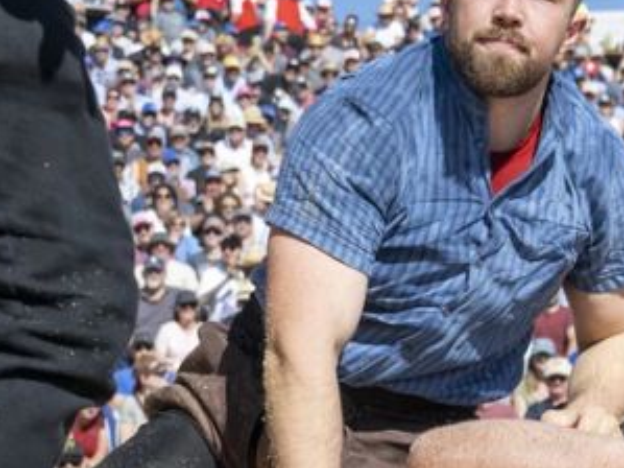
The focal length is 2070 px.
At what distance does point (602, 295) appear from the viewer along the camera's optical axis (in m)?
4.47

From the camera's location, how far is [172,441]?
427cm

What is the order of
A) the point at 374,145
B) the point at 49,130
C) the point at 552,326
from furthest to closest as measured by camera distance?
the point at 552,326
the point at 374,145
the point at 49,130

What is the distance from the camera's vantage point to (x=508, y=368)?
4438 millimetres

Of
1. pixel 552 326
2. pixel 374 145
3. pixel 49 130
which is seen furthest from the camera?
pixel 552 326

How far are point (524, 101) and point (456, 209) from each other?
0.27 meters

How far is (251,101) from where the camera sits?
822 inches

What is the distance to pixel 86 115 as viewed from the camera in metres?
2.74

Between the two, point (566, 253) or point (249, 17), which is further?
point (249, 17)

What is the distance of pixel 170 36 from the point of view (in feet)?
79.4

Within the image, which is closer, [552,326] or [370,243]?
[370,243]

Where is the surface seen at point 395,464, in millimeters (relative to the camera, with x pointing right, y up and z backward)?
(173, -481, -4317)

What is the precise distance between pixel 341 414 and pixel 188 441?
43cm

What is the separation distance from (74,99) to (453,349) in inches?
66.5

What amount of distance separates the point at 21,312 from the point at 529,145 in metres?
1.80

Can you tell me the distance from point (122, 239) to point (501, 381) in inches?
73.6

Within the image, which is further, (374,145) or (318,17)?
(318,17)

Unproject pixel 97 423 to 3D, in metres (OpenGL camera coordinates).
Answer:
(-1.22, -1.08, -11.94)

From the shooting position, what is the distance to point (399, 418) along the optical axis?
172 inches

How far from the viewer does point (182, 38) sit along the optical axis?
23.9m

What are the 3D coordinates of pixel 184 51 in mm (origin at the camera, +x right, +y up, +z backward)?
(-1406, 2031, -23441)

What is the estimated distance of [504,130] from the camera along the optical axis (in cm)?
418

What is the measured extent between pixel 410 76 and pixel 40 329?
1.70 meters
